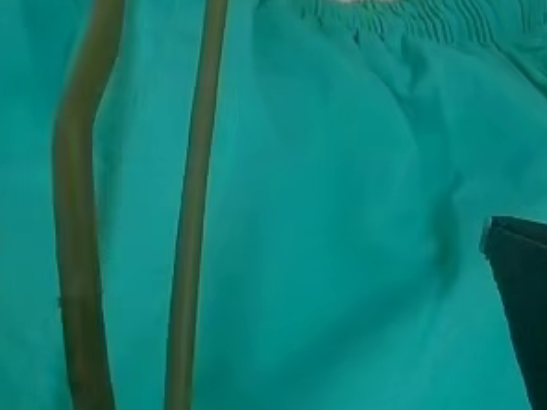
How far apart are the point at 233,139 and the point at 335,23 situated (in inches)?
2.64

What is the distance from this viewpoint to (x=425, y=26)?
26.1 cm

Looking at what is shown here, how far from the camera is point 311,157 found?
20.7 centimetres

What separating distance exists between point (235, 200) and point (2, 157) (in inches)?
2.40

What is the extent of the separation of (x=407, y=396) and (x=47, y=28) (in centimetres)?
14.1

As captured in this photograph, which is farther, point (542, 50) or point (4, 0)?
point (542, 50)

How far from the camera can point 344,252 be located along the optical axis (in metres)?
0.197

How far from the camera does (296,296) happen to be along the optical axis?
187 mm

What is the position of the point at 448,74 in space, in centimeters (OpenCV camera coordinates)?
(5.5, -4.1, 23.8)

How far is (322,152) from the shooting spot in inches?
8.23

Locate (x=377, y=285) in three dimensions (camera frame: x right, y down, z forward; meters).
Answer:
(0.027, 0.021, 0.195)

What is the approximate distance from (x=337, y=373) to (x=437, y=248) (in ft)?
0.156

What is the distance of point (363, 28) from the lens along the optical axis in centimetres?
24.9

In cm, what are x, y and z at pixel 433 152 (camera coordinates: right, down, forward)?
(4.8, -1.6, 22.7)

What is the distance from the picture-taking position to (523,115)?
23.8 cm

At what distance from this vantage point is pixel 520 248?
10.1cm

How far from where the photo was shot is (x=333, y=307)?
0.617ft

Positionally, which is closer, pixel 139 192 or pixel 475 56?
pixel 139 192

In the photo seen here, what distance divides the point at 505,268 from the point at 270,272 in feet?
0.294
